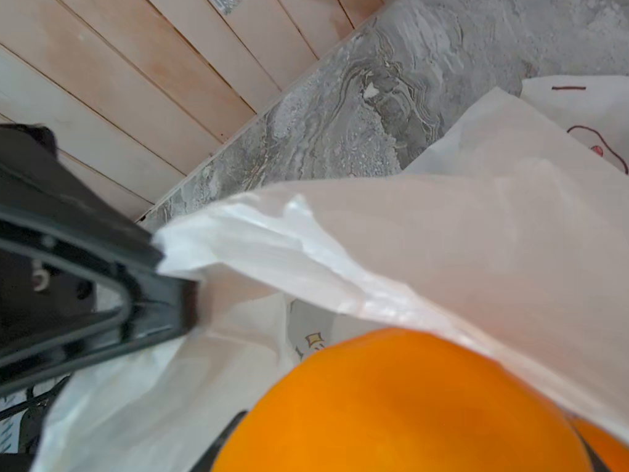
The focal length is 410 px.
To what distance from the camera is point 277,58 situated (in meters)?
0.568

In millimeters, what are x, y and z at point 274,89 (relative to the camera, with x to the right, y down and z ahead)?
(-52, -196, 597)

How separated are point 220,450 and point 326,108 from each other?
1.435 ft

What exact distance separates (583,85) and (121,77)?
0.509m

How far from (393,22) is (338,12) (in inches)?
3.85

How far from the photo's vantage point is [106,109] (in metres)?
0.562

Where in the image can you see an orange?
(397, 450)

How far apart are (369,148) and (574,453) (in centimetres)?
36.9

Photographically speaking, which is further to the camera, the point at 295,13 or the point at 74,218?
the point at 295,13

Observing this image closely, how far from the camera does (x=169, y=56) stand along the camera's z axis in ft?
1.761

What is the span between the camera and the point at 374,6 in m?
0.545

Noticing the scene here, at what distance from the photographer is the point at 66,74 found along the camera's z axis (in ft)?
1.716

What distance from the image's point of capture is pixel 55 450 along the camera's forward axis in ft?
0.376

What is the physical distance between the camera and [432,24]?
1.434 ft

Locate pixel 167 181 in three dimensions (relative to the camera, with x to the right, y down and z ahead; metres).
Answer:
(-0.204, -0.078, 0.656)

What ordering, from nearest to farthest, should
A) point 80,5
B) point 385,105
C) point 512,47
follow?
point 512,47
point 385,105
point 80,5

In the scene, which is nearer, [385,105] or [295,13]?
[385,105]

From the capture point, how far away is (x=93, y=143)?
1.930 ft
